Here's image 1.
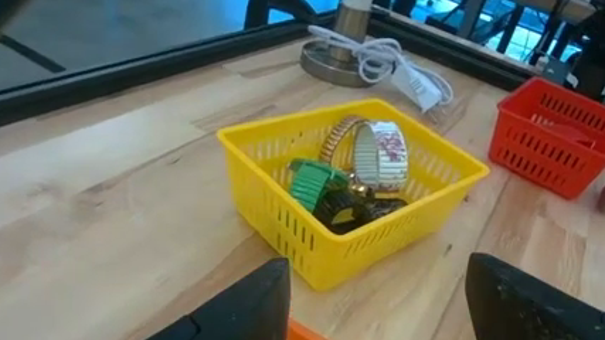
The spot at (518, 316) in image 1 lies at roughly 3 inches from the camera.
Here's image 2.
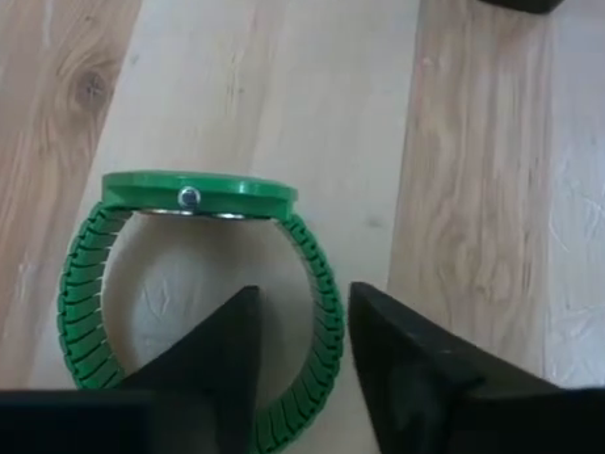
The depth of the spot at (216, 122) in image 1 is 16 inches.
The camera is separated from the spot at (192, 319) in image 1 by 3 inches.
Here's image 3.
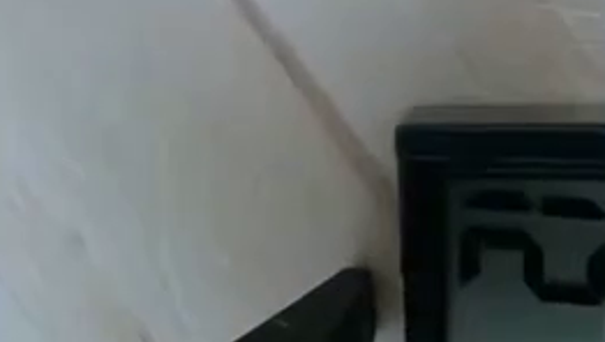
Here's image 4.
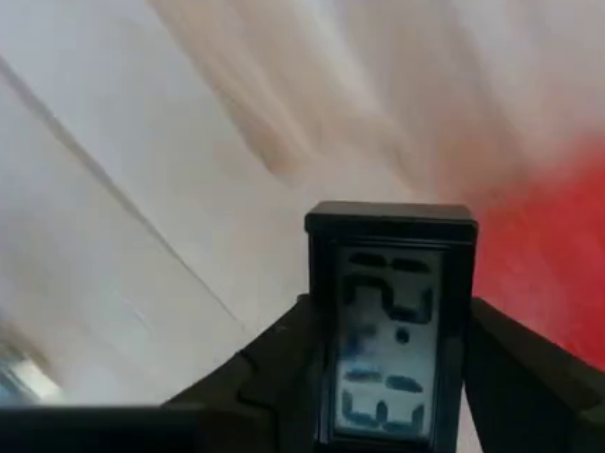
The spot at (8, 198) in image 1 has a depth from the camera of 11 inches.
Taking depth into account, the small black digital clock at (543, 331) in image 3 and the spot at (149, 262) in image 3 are 2 inches apart.
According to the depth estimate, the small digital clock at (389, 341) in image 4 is 4 inches from the camera.
